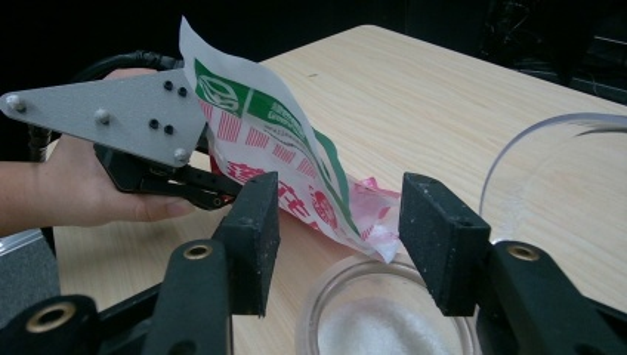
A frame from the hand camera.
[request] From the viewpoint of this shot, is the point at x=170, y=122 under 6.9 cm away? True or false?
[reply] False
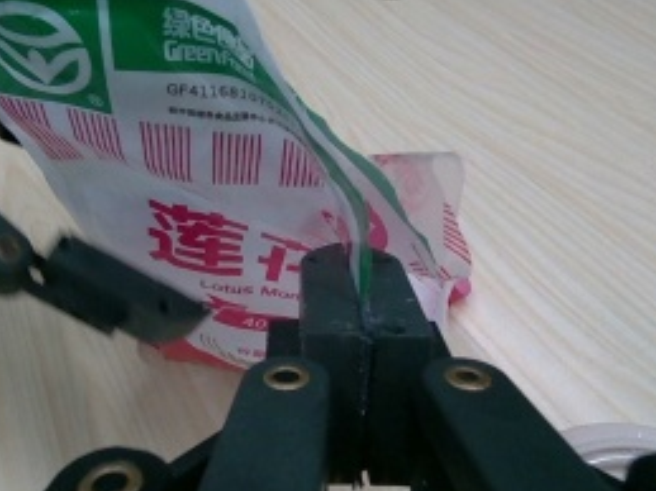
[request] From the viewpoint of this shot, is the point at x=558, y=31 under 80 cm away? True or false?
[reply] True
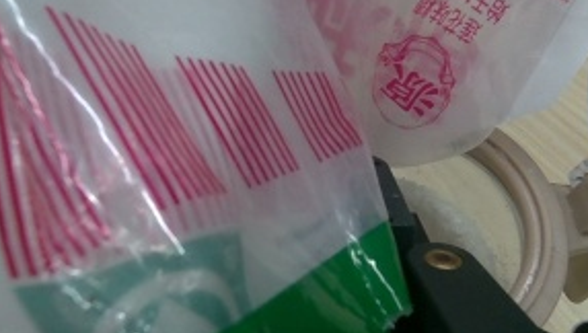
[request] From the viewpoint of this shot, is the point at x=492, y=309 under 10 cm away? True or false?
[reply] True
